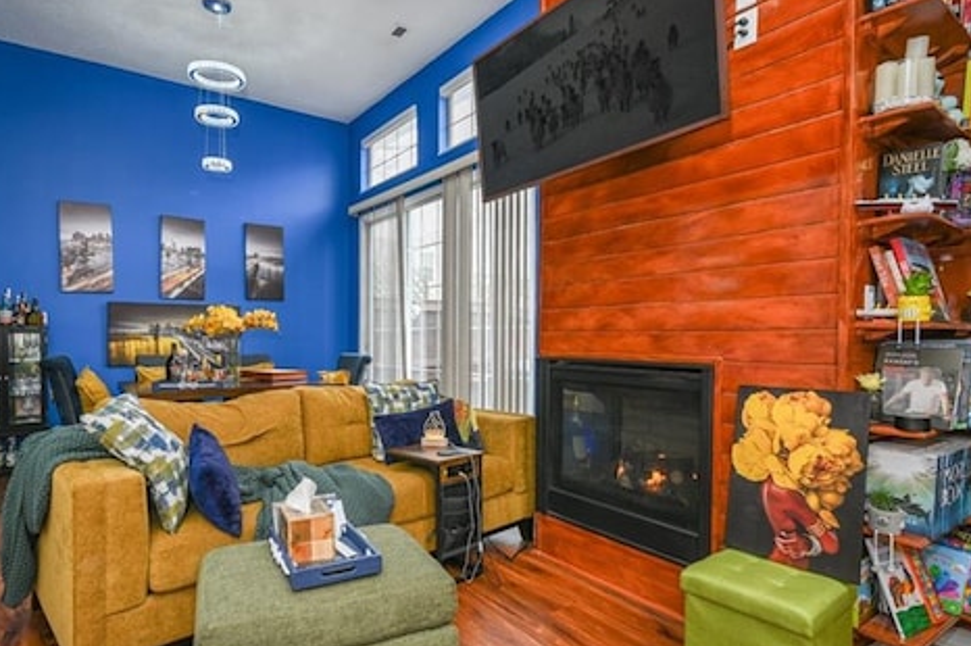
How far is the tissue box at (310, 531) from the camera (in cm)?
167.1
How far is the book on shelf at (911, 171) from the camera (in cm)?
193.8
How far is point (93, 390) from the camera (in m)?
3.562
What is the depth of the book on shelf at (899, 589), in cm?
192.2
